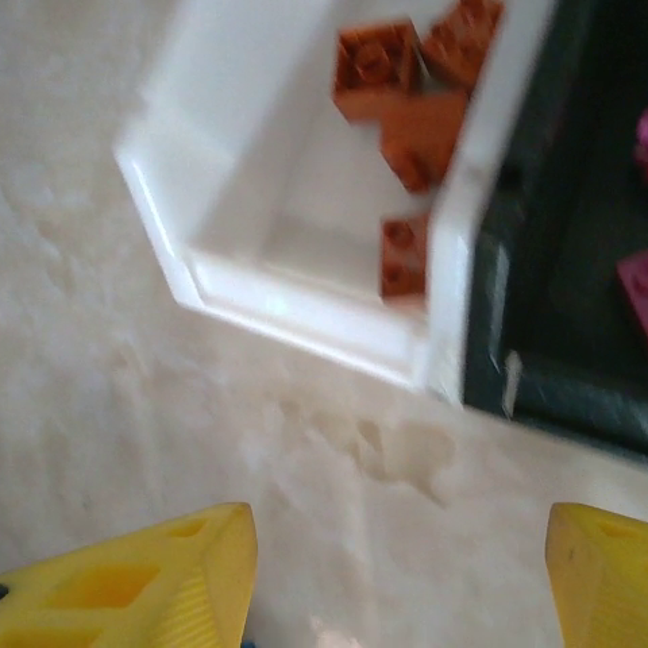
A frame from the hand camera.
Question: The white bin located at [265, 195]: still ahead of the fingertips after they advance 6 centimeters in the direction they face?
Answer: yes

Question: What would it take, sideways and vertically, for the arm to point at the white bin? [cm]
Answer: 5.6 to the left / 2.6 up

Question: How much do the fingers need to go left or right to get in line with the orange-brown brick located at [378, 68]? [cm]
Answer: 0.8 to the left

